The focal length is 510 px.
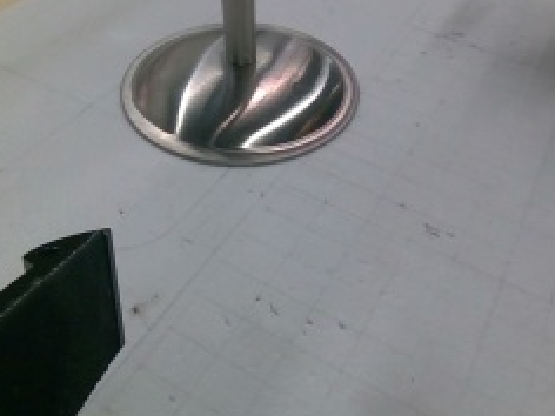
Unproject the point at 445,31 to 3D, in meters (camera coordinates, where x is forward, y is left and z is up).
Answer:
(0.390, -0.131, 0.137)

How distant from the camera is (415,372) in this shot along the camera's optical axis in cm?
20.7

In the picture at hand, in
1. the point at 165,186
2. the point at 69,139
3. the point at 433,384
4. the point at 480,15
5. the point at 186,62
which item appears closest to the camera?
the point at 433,384

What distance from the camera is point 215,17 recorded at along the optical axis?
39.2 centimetres

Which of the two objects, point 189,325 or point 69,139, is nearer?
point 189,325

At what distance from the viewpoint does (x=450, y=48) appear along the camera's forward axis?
376 millimetres

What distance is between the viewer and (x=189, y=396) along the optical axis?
20.0 centimetres

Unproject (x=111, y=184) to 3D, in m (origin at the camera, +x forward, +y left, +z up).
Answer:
(0.275, 0.086, 0.012)

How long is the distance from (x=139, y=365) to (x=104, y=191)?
0.10 metres

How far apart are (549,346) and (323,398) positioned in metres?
0.10

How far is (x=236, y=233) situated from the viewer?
0.26 metres

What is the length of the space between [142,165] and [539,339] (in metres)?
0.22

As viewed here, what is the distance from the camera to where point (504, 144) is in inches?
12.03

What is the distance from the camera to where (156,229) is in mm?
255

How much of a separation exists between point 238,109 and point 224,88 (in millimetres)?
21

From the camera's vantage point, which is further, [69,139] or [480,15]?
[480,15]

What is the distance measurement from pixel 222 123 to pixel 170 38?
0.10 metres

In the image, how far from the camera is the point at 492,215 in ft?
0.87

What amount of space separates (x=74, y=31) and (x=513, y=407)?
358mm

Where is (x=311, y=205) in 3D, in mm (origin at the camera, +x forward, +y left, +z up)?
(268, -18, 1)

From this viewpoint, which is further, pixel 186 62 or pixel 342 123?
pixel 186 62

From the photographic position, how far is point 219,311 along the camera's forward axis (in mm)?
225

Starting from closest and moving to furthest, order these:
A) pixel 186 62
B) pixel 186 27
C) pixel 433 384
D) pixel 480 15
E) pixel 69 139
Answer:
pixel 433 384 → pixel 69 139 → pixel 186 62 → pixel 186 27 → pixel 480 15
